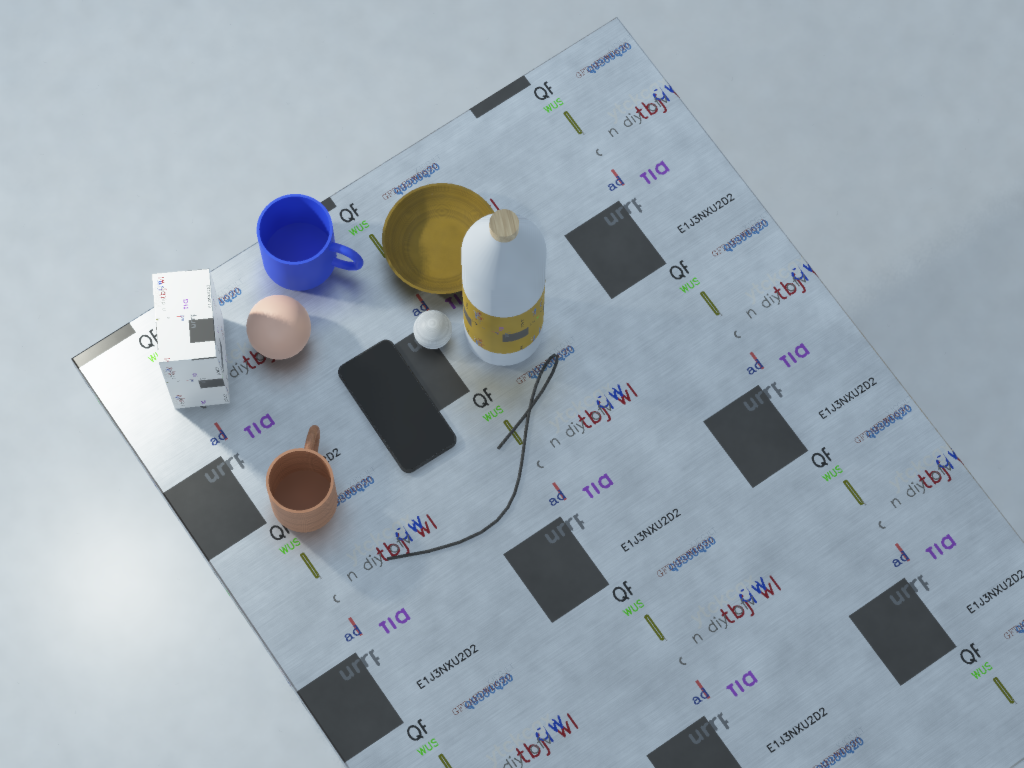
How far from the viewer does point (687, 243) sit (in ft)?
10.188

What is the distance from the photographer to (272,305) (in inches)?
118.37

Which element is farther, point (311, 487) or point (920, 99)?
point (920, 99)

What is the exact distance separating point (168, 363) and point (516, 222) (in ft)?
1.343

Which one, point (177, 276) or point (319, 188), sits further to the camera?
point (319, 188)

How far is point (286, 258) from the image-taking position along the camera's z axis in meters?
3.093

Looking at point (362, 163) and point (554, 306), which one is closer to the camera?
point (554, 306)

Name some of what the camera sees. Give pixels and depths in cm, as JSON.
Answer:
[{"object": "phone", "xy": [397, 406], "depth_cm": 303.3}, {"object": "box", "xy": [191, 338], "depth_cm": 290.3}]

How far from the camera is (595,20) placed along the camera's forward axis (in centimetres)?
386.6

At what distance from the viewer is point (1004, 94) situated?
12.573ft

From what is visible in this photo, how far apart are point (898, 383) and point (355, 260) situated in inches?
24.18

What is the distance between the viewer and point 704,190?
3126 millimetres

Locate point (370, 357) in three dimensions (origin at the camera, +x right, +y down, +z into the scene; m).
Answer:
(-0.156, -0.029, 3.051)

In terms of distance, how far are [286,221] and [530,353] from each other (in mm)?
314

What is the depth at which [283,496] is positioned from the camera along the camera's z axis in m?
3.004

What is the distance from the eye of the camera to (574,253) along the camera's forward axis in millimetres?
3101

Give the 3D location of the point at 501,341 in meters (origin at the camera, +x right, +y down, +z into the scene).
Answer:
(-0.011, -0.046, 2.982)

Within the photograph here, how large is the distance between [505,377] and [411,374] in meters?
0.104
